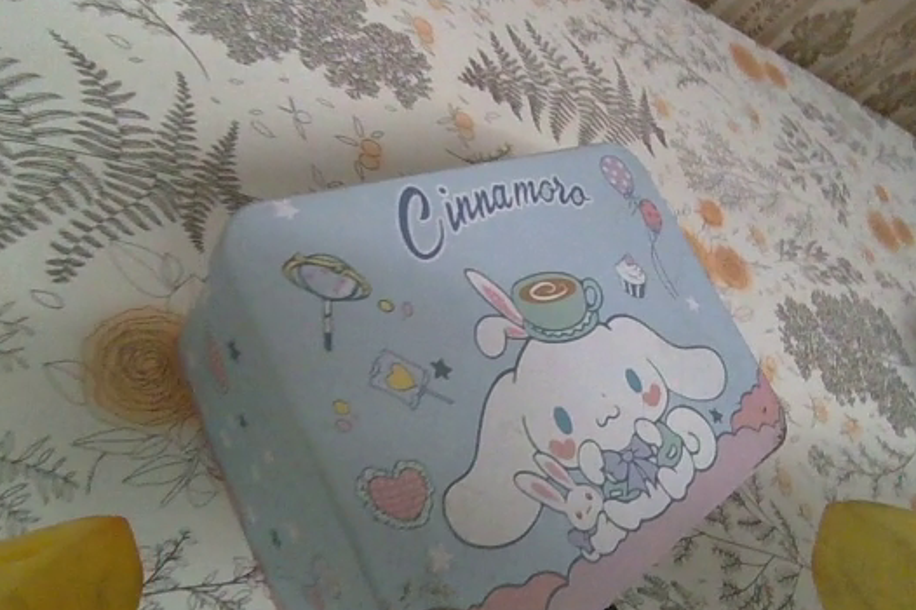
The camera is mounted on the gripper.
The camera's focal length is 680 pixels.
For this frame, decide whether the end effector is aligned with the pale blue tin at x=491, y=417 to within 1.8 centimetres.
no
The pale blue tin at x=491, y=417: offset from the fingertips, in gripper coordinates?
0.6 centimetres to the right / 3.5 centimetres down / 7.8 centimetres forward
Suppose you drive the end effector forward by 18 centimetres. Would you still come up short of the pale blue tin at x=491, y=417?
no
